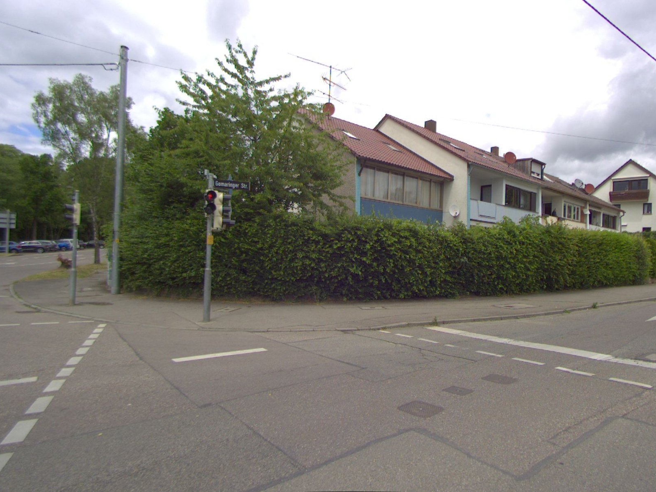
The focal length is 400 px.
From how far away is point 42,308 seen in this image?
460 inches

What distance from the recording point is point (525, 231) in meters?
15.6

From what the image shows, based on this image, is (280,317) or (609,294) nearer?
(280,317)

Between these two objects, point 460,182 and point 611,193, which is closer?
point 460,182

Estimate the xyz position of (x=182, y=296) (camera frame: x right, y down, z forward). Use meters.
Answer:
(-4.92, 1.64, 14.11)

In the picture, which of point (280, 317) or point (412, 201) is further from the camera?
point (412, 201)

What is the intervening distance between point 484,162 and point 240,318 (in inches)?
723

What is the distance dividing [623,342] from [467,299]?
22.3 feet

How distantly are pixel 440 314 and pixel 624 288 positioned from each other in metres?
13.2

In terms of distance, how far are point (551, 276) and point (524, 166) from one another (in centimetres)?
1525

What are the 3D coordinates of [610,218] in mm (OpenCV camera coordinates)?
(27758, -2563, 37966)

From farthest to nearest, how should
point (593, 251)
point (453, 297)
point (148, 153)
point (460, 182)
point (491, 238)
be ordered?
1. point (460, 182)
2. point (593, 251)
3. point (148, 153)
4. point (491, 238)
5. point (453, 297)

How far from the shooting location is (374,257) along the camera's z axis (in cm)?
1326

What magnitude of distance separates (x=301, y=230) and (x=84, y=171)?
28.6m

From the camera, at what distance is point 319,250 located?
12.9 meters

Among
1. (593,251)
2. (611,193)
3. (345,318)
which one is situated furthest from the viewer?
(611,193)

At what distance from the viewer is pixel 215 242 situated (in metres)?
13.0

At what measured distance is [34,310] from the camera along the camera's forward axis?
36.6 feet

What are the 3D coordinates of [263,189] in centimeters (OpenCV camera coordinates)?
(-201, -171, 1297)

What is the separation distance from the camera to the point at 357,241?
1305 cm

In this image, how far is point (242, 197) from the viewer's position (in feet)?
43.2

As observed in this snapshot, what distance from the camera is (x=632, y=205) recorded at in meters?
45.5

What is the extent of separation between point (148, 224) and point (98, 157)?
20754 mm
